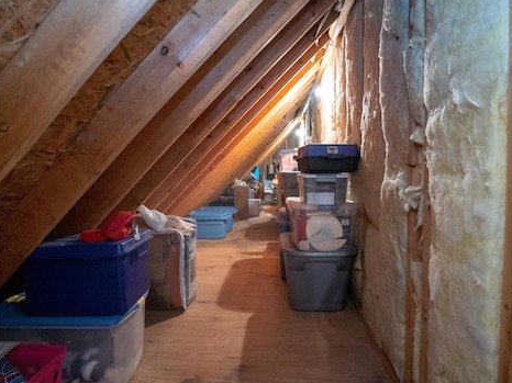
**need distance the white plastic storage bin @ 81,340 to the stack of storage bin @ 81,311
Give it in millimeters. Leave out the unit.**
92

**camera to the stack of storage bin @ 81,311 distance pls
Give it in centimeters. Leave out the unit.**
128.7

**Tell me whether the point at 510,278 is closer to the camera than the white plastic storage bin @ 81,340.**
yes

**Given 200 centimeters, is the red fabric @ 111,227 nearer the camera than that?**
yes

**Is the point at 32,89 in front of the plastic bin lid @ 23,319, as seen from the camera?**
yes

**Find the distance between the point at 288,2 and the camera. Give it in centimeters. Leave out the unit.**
145.2

